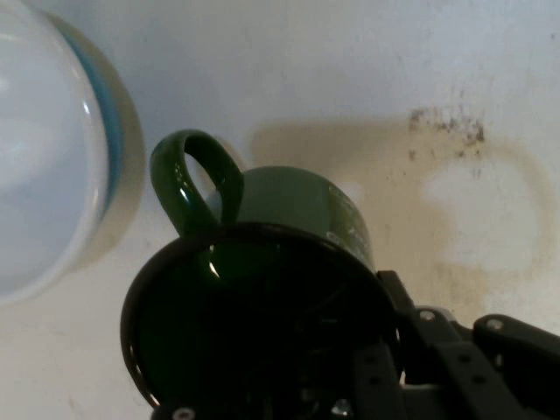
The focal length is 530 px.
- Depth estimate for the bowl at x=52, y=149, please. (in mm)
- It's 275 millimetres away.
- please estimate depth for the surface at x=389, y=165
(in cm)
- That's 25.2 centimetres.
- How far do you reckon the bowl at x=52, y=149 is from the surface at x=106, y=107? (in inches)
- It comes to 1.6 inches.
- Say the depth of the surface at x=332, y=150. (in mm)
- Roughly 256 millimetres.
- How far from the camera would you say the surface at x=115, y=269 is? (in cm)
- Roughly 29.4 centimetres.
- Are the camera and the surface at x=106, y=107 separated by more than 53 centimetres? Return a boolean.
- False
